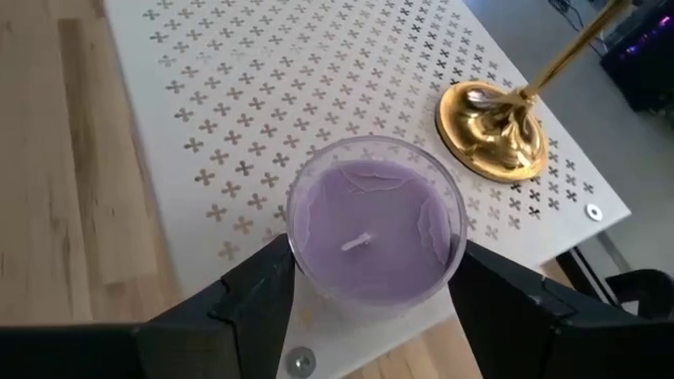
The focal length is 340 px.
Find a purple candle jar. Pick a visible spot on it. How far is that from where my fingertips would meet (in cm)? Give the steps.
Where the fingertips would meet: pixel (377, 248), depth ≈ 10.9 cm
Purple candle jar: pixel (377, 210), depth ≈ 10.3 cm
Forward = object depth − fingertip depth = 10.3 − 10.9 = -0.6 cm
Right of the fingertips ≈ 0.0 cm
Down from the fingertips ≈ -1.2 cm
Distance = √(forward² + right² + down²) = √((-0.6)² + 0.0² + (-1.2)²) = 1.3 cm
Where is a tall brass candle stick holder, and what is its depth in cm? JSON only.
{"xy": [488, 125], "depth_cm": 17.7}
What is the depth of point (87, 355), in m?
0.035
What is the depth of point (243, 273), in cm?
7.7
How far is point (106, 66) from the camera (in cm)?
32.6
